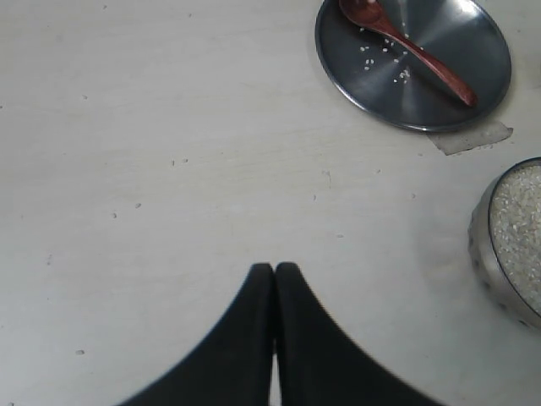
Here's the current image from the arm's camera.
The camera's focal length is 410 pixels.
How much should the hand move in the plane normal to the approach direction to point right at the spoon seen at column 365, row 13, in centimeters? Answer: Right 10.1 cm and up 8.6 cm.
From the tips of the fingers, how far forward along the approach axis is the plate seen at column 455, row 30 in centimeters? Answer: 38.7 cm.
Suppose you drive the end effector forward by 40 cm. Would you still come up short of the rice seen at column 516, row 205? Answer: No.
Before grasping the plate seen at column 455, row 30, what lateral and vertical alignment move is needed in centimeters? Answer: Right 20.1 cm and up 6.9 cm.
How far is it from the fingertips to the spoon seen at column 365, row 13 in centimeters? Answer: 40.3 cm.
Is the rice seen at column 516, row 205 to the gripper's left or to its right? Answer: Right.
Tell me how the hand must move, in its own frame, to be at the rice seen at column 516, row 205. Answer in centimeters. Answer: Right 18.7 cm, down 5.6 cm and forward 19.5 cm.
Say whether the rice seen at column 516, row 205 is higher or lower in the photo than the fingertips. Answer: Higher.
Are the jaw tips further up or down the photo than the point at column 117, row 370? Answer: Up.
